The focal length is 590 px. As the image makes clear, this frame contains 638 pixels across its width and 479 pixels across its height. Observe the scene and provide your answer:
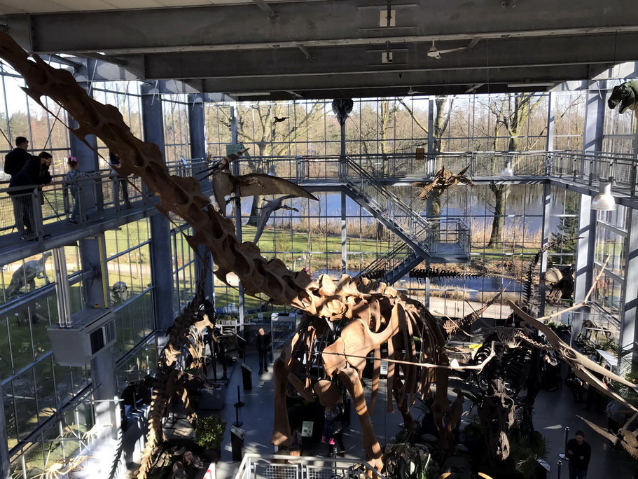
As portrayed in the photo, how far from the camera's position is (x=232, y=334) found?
1912cm

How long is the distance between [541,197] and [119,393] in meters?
23.1

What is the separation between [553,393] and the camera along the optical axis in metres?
15.6

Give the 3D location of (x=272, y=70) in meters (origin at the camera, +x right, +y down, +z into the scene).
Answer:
(-0.95, -3.43, 12.00)

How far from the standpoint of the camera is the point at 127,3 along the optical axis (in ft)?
26.5

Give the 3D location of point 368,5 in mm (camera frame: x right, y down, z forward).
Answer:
(651, -3116, 7905)

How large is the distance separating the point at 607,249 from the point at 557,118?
754 centimetres

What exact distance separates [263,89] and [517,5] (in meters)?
9.73

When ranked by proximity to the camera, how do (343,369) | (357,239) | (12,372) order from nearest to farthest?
(343,369) < (12,372) < (357,239)

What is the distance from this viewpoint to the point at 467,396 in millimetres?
12112

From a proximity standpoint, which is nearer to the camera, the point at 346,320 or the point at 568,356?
the point at 568,356

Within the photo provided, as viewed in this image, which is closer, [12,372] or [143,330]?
[12,372]

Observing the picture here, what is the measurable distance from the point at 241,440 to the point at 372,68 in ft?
26.3

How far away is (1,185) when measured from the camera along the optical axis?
10.1 m

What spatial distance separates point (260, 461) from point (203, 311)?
21.1ft

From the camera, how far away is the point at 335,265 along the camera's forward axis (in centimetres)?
3015

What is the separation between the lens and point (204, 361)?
16438 mm

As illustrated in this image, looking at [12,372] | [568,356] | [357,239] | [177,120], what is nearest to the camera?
[568,356]

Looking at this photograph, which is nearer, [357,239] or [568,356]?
[568,356]

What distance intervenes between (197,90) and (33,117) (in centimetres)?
565

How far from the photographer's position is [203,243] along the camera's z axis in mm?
6687

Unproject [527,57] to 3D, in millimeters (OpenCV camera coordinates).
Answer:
(3861, -3362, 11024)

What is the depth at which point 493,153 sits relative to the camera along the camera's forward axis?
63.8 feet
